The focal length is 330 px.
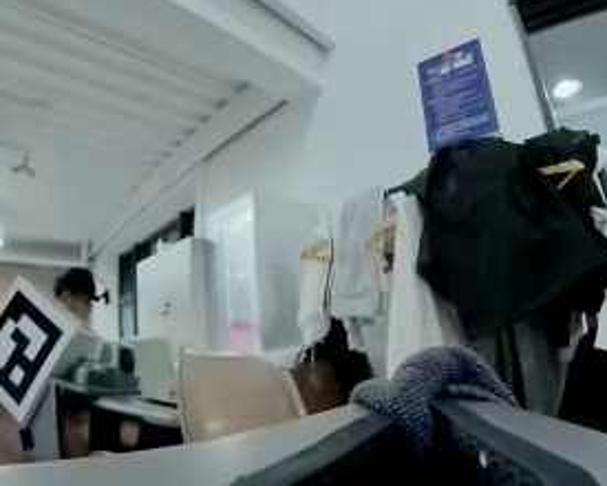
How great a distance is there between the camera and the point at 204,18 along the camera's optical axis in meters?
1.349

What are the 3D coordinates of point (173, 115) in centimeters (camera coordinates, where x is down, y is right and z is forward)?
(-93.1, -101.9, 253.1)

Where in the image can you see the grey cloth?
(429, 387)

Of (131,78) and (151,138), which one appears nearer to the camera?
(131,78)

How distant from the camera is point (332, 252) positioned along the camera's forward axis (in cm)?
114.2

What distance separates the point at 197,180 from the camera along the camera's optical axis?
292.8cm

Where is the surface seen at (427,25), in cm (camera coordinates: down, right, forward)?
(-101.3, 50.3, 129.4)

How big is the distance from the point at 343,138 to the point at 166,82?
1351 mm

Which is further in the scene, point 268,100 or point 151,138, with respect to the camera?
point 151,138

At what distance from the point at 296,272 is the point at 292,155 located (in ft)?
2.327

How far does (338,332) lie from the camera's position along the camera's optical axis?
120.9cm

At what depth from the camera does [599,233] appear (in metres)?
0.521

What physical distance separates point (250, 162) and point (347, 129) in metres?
0.828

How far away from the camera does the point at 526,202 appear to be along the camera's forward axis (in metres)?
0.616

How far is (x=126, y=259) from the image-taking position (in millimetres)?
5095

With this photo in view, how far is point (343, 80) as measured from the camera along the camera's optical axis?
1663 mm

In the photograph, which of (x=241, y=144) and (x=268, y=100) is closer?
(x=268, y=100)

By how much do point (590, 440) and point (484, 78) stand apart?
4.429ft
